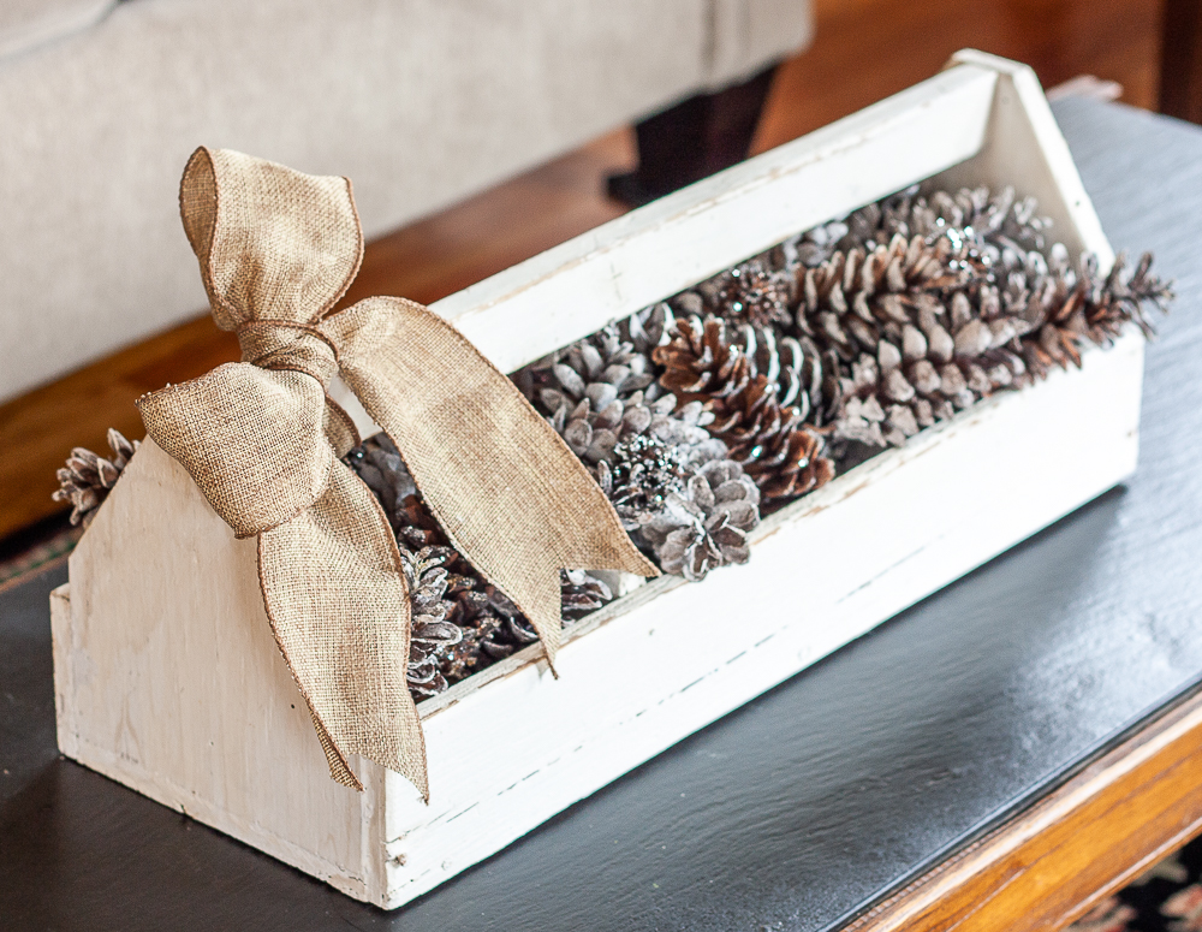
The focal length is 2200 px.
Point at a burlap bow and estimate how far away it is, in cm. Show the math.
Position in the image: (307, 437)
Edges: (220, 153), (427, 797)
Span in pixels = √((427 - 220)² + (797 - 153)²) = 676 px
Actual span ≈ 29.9 cm
Distance = focal length × actual span / span in pixels = 2200 × 29.9 / 676 = 97.3 cm
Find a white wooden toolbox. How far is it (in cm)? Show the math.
Position in the image: (658, 641)
Edges: (128, 784), (1112, 254)
Span in pixels = √((1112 - 128)² + (784 - 254)²) = 1118 px
Actual span ≈ 53.2 cm
Distance = focal length × actual span / span in pixels = 2200 × 53.2 / 1118 = 104.7 cm
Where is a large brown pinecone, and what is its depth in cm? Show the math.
Position in the image: (951, 214)
Edges: (848, 219), (1049, 221)
Span in pixels = √((1049 - 848)² + (221 - 219)²) = 201 px
Actual span ≈ 11.1 cm
Distance = focal length × actual span / span in pixels = 2200 × 11.1 / 201 = 121.5 cm
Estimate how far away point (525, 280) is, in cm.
104.6
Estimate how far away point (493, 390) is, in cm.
99.3
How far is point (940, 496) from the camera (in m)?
1.120
